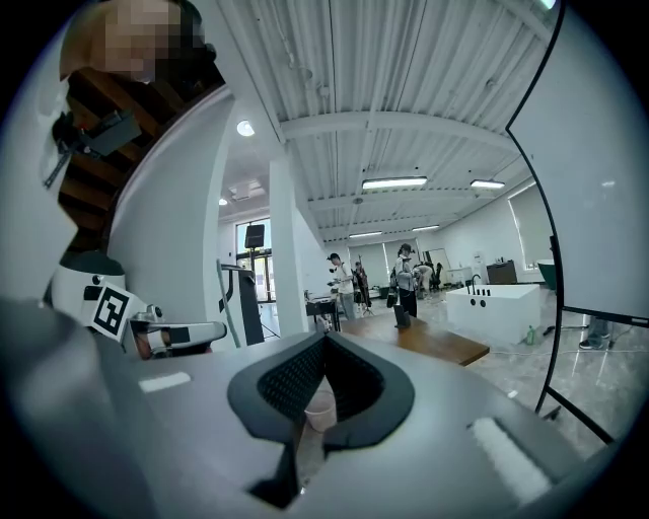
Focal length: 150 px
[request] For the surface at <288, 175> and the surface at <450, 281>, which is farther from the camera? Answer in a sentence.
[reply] My answer is the surface at <450, 281>.
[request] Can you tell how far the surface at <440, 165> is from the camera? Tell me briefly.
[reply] 2.17m, roughly.
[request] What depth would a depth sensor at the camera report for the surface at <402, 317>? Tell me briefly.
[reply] Maybe 0.97m.
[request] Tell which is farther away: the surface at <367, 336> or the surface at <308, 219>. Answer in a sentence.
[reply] The surface at <308, 219> lies farther out.
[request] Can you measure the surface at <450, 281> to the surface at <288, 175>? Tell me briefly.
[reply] ~5.19m
